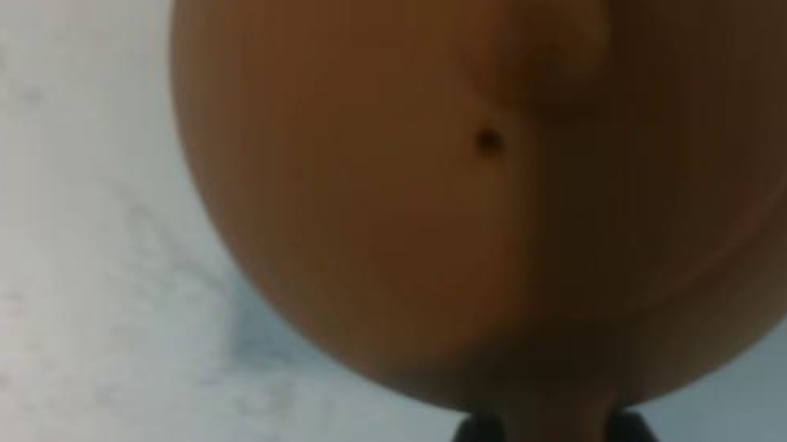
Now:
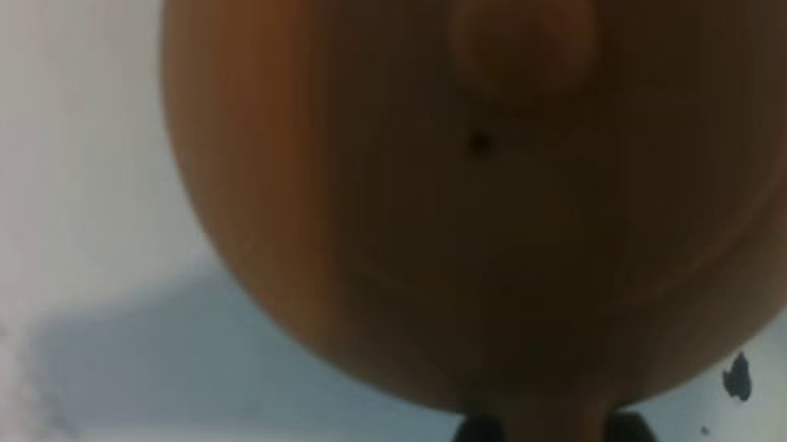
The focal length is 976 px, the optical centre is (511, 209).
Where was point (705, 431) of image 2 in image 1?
out of view
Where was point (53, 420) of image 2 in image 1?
[271, 354]
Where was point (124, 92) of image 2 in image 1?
hidden
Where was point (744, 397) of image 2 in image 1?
out of view
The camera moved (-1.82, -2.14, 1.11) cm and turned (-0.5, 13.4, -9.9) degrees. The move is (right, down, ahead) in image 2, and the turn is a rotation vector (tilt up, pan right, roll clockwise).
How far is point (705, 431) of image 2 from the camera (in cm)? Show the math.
Same point in image 1: out of view, so can't triangulate
Depth ≈ 23.0 cm
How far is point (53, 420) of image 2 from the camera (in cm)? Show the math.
Same point in image 1: (271, 354)
Lens distortion: small
Without the rotation = (271, 354) rotated by (0.5, -13.4, 9.9) degrees = (-13, 290)
Disparity in y = 290 - 420 = -130 px
Pixels from centre = 290 - 209 = 81 px
Depth = (focal length · move down - pixels from centre · move ahead) / disparity = (976 · (-2.14) - 81 · 1.11) / (-130) = (-2088.64 - 89.91) / (-130) = -2178.55 / (-130) = 16.8 cm
